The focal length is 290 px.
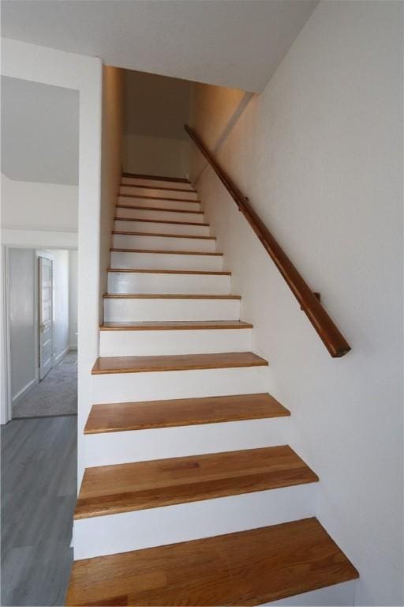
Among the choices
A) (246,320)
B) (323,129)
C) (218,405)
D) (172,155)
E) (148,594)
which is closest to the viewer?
(148,594)

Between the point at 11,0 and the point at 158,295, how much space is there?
153 centimetres

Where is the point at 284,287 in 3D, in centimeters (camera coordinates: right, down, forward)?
(43, -8, 150)

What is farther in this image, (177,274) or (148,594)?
(177,274)

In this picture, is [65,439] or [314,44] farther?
[65,439]

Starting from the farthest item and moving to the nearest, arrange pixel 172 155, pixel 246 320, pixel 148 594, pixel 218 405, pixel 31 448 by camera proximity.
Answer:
pixel 172 155 > pixel 31 448 > pixel 246 320 > pixel 218 405 > pixel 148 594

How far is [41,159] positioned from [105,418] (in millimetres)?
2192

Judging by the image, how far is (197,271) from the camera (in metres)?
2.36

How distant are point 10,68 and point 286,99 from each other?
1.40 meters

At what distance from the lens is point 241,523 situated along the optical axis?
1.16 metres

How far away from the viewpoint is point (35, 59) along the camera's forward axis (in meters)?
1.44

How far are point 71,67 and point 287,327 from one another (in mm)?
1757

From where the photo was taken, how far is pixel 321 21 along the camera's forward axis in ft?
4.04

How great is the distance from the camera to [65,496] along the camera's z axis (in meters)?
2.04

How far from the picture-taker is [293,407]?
1.39 meters

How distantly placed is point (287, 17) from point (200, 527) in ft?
7.28

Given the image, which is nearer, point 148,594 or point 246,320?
point 148,594

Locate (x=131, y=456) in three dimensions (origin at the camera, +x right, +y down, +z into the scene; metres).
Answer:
(-0.31, 0.68, 1.28)

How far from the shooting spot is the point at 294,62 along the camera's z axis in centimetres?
145

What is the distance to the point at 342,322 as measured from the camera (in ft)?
3.50

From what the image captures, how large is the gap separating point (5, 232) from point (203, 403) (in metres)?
2.67

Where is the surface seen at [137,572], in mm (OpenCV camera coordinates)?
(-221, 922, 981)

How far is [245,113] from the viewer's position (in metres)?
2.11
